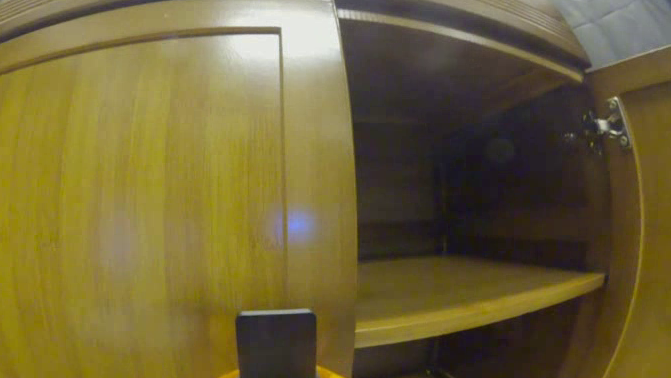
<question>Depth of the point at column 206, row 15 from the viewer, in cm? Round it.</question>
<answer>7 cm</answer>
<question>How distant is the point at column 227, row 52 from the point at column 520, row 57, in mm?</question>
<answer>119 mm</answer>
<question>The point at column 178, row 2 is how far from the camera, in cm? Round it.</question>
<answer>7 cm</answer>
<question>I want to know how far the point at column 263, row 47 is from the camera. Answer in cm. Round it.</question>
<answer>8 cm</answer>
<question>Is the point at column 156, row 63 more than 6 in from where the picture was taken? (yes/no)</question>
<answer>No</answer>
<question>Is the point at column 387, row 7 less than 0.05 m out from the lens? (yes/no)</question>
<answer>No</answer>
